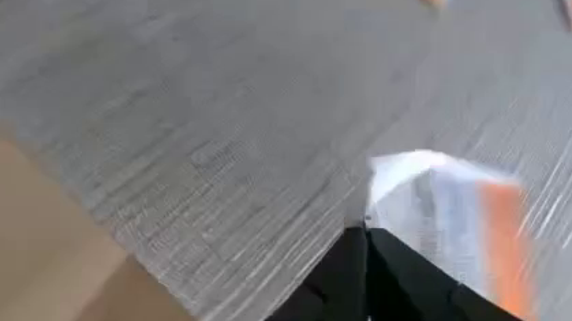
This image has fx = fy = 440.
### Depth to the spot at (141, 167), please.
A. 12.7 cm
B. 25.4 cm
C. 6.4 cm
A

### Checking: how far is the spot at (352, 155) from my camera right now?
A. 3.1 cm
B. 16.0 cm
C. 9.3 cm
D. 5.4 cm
B

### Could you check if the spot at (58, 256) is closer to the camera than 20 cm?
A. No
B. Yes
B

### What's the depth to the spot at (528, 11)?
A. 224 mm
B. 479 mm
A

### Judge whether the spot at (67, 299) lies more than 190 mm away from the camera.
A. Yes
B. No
B

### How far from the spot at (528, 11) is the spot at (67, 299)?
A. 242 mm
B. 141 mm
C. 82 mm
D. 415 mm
A

